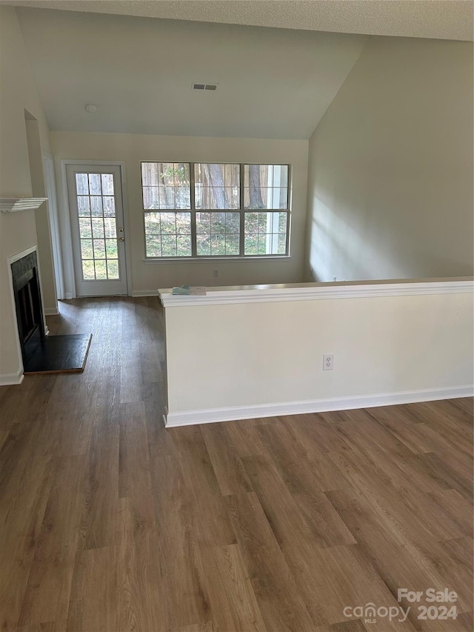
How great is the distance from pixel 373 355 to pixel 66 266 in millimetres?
4827

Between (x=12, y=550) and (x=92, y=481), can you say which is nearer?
(x=12, y=550)

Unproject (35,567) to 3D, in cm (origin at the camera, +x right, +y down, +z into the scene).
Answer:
(-80, 100, 172)

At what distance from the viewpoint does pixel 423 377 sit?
3137 millimetres

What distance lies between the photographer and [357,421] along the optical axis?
2875 millimetres

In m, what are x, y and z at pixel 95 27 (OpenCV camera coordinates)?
(-1.39, -2.83, 4.25)

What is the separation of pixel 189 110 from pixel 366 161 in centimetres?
243

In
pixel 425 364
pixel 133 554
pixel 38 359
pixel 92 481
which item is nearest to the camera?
pixel 133 554

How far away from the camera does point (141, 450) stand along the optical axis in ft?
8.27

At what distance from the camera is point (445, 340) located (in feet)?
10.1

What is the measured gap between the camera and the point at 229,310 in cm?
268

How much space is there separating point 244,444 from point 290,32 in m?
4.21

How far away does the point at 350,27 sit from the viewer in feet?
9.00

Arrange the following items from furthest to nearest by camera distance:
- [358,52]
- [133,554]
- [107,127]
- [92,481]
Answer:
[107,127]
[358,52]
[92,481]
[133,554]

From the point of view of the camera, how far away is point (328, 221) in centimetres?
606

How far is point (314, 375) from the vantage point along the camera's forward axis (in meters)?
2.93

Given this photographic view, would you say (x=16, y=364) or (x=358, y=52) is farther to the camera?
(x=358, y=52)

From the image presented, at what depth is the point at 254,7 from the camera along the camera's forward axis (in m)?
2.45

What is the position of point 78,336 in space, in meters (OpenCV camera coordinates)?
(-1.66, 0.22, 4.55)

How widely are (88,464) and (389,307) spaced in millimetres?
2100

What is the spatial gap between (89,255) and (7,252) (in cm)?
301

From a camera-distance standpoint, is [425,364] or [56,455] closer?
[56,455]

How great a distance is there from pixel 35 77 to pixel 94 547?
5.01 m
